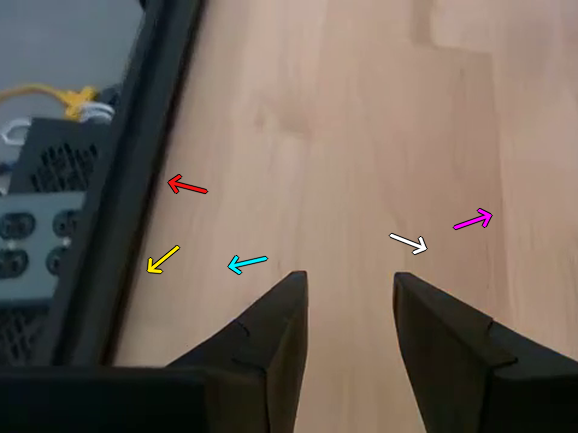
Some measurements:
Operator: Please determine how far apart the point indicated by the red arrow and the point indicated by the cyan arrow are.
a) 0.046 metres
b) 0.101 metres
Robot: a)
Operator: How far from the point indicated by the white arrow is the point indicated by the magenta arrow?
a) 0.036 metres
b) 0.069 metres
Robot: a)
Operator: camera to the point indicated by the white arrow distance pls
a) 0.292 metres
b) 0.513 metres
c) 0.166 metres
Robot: c)
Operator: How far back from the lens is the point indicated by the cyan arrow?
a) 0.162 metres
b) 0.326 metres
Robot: a)
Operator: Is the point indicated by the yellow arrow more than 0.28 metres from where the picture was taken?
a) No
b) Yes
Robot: a)
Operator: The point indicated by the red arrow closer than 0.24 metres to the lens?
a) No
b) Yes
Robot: b)
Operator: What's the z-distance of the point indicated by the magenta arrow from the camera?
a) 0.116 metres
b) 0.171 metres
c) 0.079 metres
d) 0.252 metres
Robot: b)
